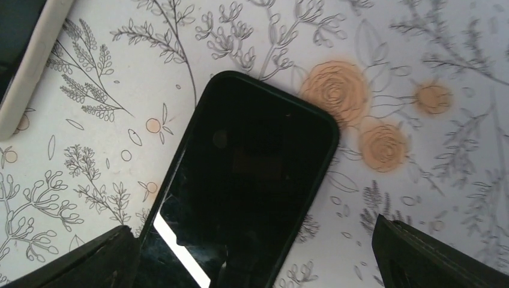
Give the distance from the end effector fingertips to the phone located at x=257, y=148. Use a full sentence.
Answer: The Euclidean distance from the gripper fingertips to the phone located at x=257, y=148 is 52 millimeters.
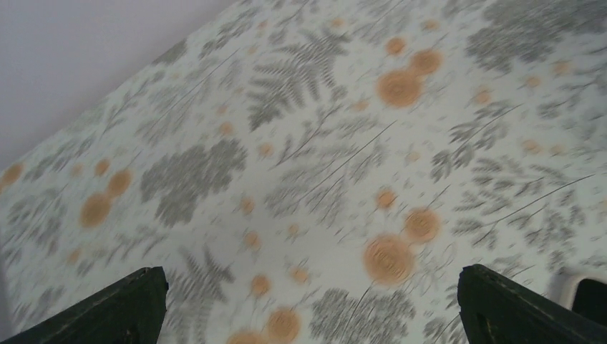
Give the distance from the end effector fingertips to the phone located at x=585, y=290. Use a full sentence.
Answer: The Euclidean distance from the gripper fingertips to the phone located at x=585, y=290 is 235 millimeters.
